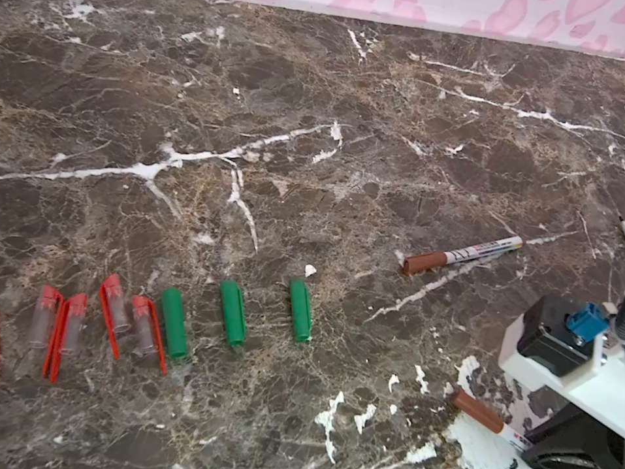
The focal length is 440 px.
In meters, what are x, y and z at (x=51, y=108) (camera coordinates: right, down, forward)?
(-0.195, -0.087, 0.350)

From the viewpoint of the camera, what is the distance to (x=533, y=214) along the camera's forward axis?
1.477 ft

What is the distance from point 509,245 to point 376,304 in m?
0.154

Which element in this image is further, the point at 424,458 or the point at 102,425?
the point at 424,458

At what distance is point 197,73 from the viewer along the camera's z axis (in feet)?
1.341

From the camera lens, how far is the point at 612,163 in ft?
1.757

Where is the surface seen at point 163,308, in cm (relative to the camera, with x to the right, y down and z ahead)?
(-9.6, 4.6, 29.2)

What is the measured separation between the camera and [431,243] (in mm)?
394

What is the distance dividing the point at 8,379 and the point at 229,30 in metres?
0.335

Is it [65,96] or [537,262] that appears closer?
[65,96]

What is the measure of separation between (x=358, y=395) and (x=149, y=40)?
1.106ft

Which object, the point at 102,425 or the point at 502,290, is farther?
the point at 502,290

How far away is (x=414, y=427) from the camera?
31.0 centimetres

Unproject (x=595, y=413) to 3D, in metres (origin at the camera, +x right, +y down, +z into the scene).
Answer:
(0.157, 0.093, 0.229)

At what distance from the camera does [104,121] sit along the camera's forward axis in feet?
1.175

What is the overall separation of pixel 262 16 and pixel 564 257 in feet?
1.272

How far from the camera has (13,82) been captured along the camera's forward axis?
351 mm

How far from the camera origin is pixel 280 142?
1.306 ft

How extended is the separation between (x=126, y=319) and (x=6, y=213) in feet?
0.342

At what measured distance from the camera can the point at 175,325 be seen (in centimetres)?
28.7

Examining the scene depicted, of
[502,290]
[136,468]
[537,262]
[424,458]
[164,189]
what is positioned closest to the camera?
[136,468]

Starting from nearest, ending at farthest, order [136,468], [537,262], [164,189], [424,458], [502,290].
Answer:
[136,468], [424,458], [164,189], [502,290], [537,262]

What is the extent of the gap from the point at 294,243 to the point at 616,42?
66.6cm
